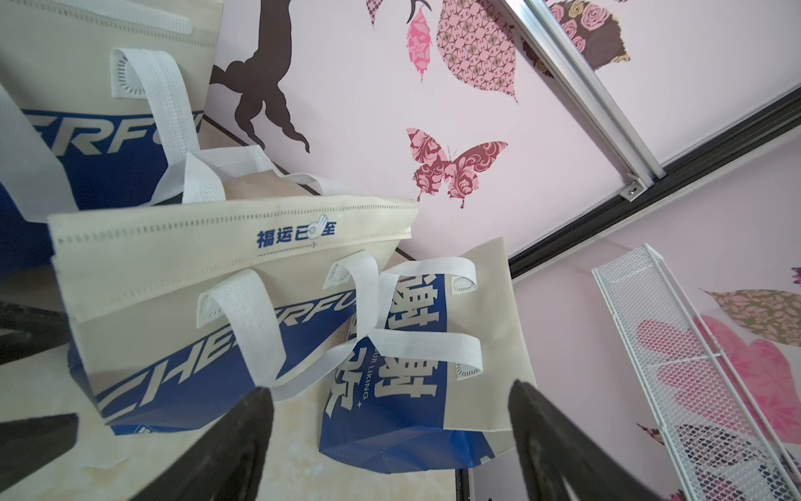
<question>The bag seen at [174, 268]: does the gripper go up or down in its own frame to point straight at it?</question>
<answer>Up</answer>
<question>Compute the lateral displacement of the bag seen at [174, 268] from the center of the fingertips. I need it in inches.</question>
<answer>Left 3.9 inches</answer>
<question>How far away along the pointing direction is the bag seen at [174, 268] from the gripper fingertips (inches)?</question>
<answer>~1.8 inches</answer>
